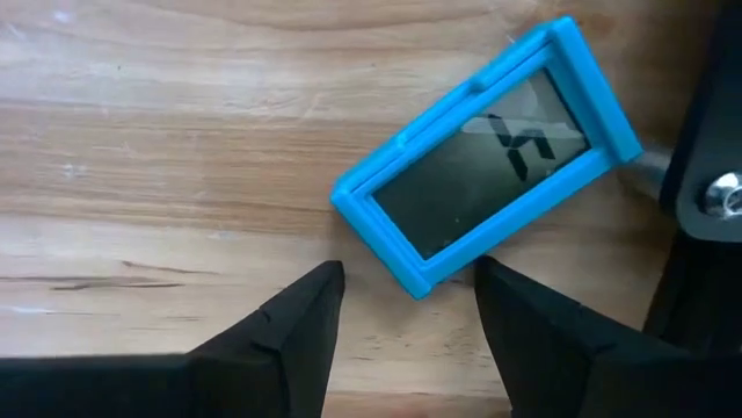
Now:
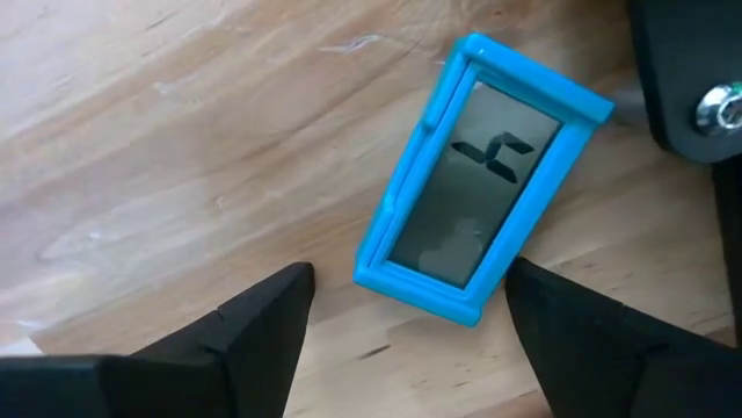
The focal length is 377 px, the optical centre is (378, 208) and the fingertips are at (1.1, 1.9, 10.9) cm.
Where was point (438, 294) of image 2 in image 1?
[401, 251]
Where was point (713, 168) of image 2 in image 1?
[668, 258]
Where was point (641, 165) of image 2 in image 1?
[616, 226]
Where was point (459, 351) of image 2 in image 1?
[380, 325]
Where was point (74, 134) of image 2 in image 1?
out of view
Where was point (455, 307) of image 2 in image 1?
[410, 271]
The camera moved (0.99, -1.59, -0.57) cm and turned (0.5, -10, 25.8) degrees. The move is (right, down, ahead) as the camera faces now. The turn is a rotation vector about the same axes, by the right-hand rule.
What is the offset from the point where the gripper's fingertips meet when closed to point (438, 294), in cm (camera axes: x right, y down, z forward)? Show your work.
Same point in image 1: (401, 251)
Lens distortion: small
Corrected for the turn = (401, 251) rotated by (-0.5, 10, -25.8) degrees = (484, 226)
Parallax in y = 226 - 294 = -68 px
Pixels from centre = 226 - 208 = 18 px
Depth = (focal length · move down - pixels from centre · move ahead) / parallax = (377 · (-1.59) - 18 · (-0.57)) / (-68) = (-599.43 - (-10.26)) / (-68) = -589.17 / (-68) = 8.7 cm
Right of the camera = (x - centre x) · depth / focal length = (438 - 378) · 8.7 / 377 = 1.4 cm
Down from the camera = (y - centre y) · depth / focal length = (294 - 208) · 8.7 / 377 = 2.0 cm
Offset = (right, down, depth) - fingertips = (1.4, 2.0, 8.7) - (1.1, 1.9, 10.9) = (0.3, 0.1, -2.2) cm
Would the fingertips close on that exact spot? yes
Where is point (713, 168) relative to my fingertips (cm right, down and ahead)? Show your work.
Same point in image 1: (668, 258)
Lens distortion: small
Corrected for the turn = (668, 258) rotated by (-0.5, 10, -25.8) degrees = (780, 100)
Parallax in y = 100 - 168 = -68 px
Pixels from centre = 100 - 208 = -108 px
Depth = (focal length · move down - pixels from centre · move ahead) / parallax = (377 · (-1.59) - (-108) · (-0.57)) / (-68) = (-599.43 - 61.56) / (-68) = -660.99 / (-68) = 9.7 cm
Right of the camera ≈ 8.8 cm
Down from the camera ≈ -1.0 cm
Offset = (right, down, depth) - fingertips = (8.8, -1.0, 9.7) - (1.1, 1.9, 10.9) = (7.7, -2.9, -1.2) cm
Would the fingertips close on that exact spot? no
